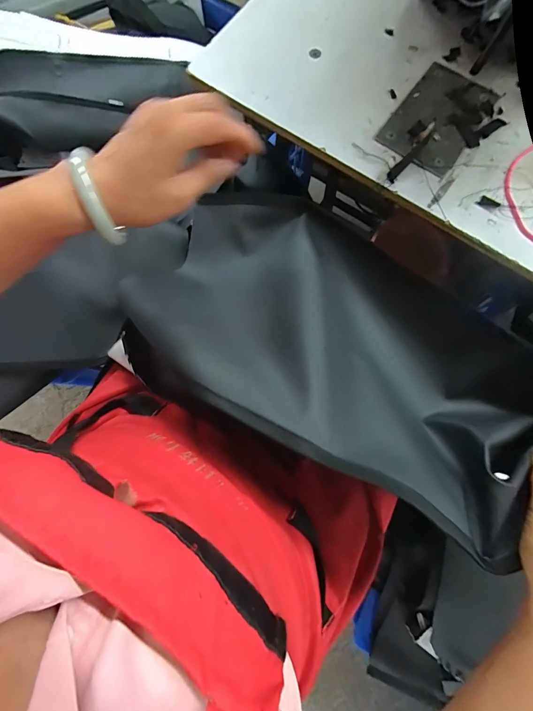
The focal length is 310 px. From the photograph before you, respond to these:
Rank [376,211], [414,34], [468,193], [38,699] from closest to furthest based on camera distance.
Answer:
1. [38,699]
2. [468,193]
3. [414,34]
4. [376,211]

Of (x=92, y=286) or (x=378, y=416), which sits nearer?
(x=378, y=416)

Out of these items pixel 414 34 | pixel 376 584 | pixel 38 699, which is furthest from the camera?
pixel 376 584

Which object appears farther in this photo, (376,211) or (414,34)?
(376,211)

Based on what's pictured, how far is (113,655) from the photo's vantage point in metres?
0.150

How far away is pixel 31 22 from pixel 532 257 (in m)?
0.987

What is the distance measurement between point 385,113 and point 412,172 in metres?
0.087

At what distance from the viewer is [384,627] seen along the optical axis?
49.7cm

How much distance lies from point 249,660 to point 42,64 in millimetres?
990

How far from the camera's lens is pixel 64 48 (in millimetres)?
659

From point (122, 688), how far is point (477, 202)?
19.44 inches

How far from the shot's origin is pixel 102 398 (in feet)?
1.283

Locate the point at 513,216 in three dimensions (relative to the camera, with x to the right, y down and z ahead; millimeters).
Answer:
(278, -157, 345)

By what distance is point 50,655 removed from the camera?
0.137 meters

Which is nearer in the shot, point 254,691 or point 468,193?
point 254,691

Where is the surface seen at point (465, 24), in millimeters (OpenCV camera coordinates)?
(252, -419, 389)

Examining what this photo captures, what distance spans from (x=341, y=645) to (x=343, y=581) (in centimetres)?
74.0

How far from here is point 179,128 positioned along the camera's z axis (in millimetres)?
214

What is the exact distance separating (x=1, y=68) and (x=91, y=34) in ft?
0.652

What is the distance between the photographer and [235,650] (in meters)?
0.165

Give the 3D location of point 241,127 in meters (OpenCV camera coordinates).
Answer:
(-0.019, -0.180, 0.242)

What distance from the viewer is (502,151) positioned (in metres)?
0.362

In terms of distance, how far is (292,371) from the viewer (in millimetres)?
267
